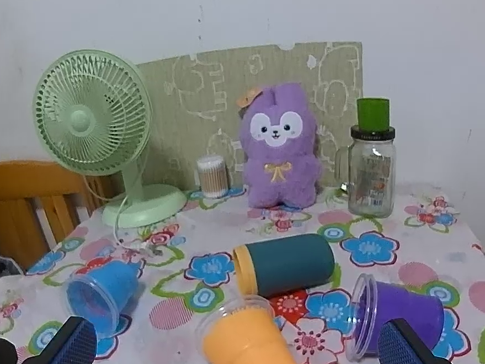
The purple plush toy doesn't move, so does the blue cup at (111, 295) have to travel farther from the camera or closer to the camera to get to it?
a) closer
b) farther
b) farther
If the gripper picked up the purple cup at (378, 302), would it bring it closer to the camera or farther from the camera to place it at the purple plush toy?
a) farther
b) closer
a) farther
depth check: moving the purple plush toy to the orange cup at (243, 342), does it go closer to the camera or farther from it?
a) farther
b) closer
b) closer
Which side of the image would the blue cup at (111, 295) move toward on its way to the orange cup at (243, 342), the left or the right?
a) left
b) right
b) right
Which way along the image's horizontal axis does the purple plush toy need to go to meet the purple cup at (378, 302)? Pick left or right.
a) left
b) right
b) right
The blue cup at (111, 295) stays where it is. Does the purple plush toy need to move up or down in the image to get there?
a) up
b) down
b) down
